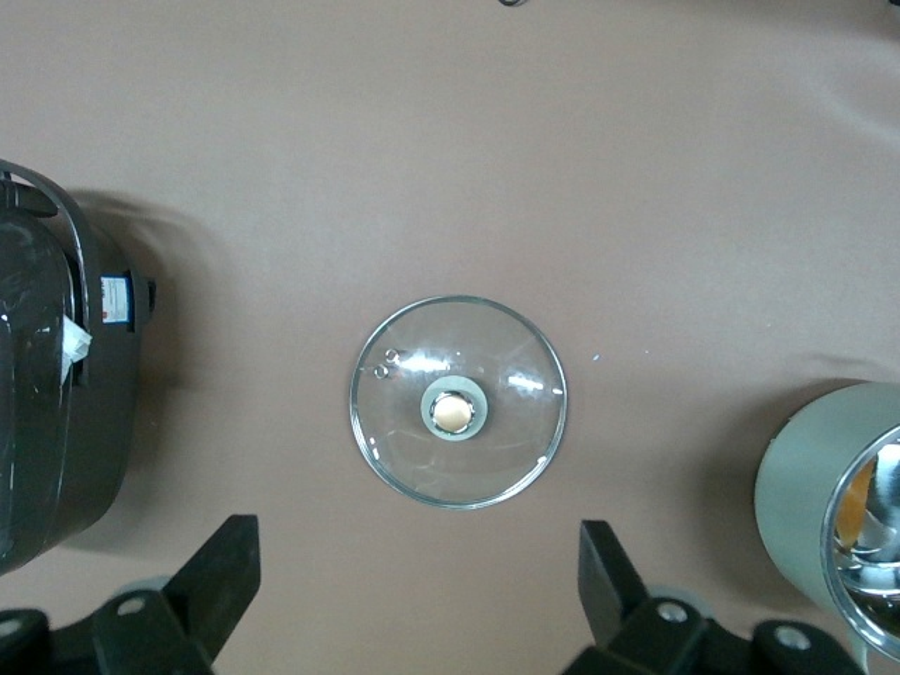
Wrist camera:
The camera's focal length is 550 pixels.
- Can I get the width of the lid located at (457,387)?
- It's about 242 millimeters across.
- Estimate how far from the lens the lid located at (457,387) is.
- Roughly 574 millimeters.
